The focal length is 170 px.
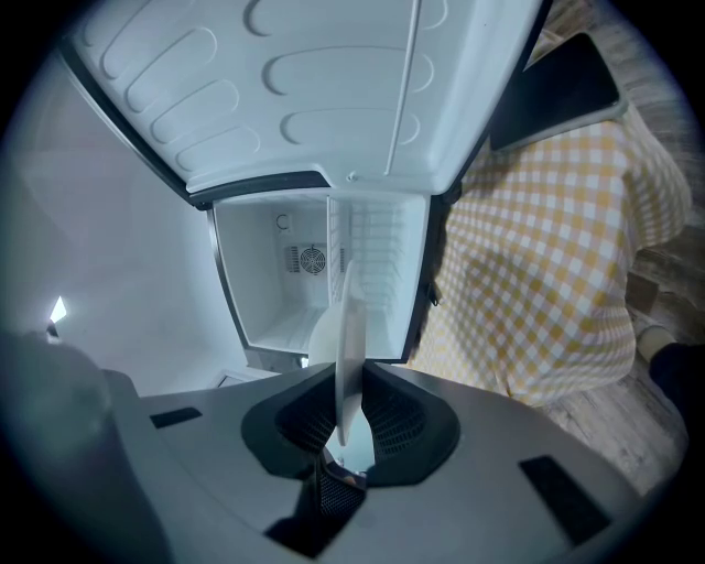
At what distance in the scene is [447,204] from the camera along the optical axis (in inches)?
9.85

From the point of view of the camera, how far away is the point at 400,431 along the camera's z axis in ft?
0.211

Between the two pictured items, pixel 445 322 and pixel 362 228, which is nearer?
pixel 445 322

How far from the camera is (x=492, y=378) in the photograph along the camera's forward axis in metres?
0.145

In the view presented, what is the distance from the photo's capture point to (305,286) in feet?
1.832

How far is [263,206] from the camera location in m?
0.411

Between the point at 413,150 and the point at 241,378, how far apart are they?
2.161 m

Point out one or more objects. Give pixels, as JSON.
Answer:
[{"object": "plate", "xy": [346, 342]}]

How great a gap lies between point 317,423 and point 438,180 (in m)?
0.227

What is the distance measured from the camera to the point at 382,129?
13.8cm

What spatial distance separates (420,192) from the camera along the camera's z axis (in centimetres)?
15.7

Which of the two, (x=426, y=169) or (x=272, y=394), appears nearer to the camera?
(x=272, y=394)

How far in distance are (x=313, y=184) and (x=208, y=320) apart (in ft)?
7.058

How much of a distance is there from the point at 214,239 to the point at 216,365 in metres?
2.069

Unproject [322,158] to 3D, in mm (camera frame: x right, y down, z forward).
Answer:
(-36, -146, 167)

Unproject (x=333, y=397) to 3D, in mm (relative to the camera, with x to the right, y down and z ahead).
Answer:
(-11, 67, 86)

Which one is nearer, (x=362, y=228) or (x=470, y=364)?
(x=470, y=364)

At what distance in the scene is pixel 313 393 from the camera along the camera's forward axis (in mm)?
69
